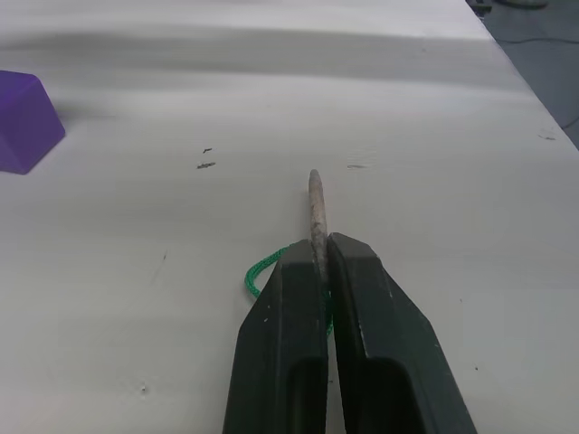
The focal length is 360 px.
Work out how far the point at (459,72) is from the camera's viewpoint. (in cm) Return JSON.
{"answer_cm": 21.0}
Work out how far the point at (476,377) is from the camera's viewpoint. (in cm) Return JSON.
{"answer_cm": 9.5}
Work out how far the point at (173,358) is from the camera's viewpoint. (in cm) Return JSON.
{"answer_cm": 9.6}
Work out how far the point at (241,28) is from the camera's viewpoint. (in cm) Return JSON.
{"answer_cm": 24.3}
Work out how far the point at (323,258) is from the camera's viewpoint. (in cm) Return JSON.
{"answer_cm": 9.3}
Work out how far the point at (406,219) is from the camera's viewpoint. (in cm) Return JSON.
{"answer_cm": 13.0}
